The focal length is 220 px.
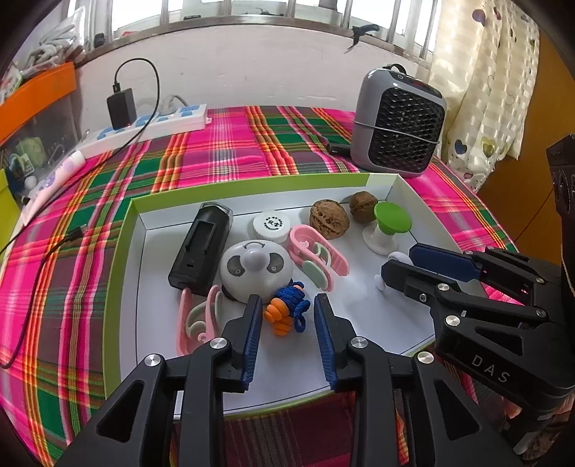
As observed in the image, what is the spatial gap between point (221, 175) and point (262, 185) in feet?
0.257

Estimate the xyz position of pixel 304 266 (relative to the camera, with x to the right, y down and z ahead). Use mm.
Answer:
(12, 15, 144)

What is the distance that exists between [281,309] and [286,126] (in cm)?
30.8

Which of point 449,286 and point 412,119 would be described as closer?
point 449,286

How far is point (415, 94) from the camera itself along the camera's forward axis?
0.167m

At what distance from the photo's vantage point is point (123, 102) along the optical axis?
0.743 feet

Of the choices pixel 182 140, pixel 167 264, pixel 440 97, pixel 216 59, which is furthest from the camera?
pixel 216 59

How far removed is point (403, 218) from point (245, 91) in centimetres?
45.8

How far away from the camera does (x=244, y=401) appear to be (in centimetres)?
9.6

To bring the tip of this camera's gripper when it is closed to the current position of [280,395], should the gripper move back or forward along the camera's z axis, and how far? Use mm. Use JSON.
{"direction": "back", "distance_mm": 30}

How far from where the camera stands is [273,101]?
45.0 cm

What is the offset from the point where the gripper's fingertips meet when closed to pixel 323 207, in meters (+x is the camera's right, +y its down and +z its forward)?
(0.027, -0.061, 0.029)

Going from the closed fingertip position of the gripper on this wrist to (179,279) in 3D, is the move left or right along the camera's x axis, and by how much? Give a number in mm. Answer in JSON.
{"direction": "left", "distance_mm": 63}

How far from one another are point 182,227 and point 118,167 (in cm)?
18.2

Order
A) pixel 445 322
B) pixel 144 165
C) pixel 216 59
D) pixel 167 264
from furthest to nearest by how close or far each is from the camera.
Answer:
pixel 216 59 → pixel 144 165 → pixel 167 264 → pixel 445 322

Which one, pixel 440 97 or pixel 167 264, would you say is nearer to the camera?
pixel 167 264

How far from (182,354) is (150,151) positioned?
0.281 metres

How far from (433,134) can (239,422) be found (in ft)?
1.068

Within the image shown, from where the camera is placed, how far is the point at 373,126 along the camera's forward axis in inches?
7.93

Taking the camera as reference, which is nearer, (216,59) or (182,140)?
(182,140)

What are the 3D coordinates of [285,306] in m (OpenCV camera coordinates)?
(-0.001, 0.034, 0.116)

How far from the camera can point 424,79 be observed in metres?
0.406

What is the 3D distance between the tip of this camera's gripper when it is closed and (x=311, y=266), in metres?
0.028

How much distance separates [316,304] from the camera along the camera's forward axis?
0.111m

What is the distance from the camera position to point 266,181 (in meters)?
0.162

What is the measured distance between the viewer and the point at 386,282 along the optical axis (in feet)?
0.451

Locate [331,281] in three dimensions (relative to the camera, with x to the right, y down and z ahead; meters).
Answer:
(0.028, 0.023, 0.135)
